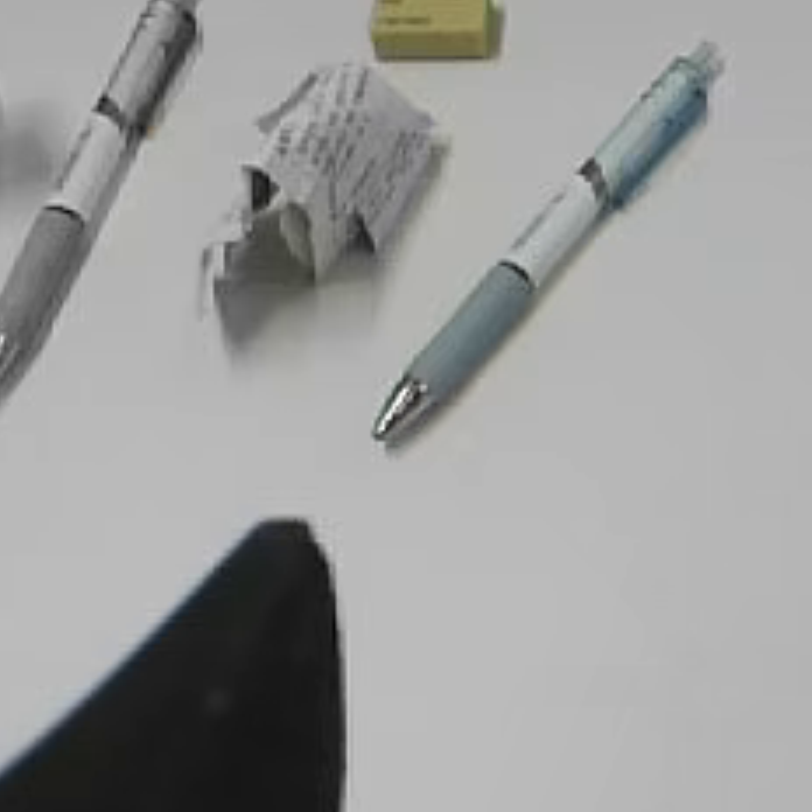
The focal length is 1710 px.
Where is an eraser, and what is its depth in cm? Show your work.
Location: (421, 19)
Edge pixels: (372, 19), (495, 19)
Span in the image = 495 - 372 = 123 px
Physical span ≈ 3.3 cm
Depth = focal length × physical span / span in the image = 1710 × 3.3 / 123 = 45.9 cm
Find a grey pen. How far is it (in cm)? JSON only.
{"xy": [166, 36], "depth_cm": 47.2}
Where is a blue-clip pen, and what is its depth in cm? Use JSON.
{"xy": [670, 106], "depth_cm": 44.6}
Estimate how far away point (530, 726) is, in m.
0.35
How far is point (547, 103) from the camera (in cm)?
45.9
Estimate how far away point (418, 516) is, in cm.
38.4
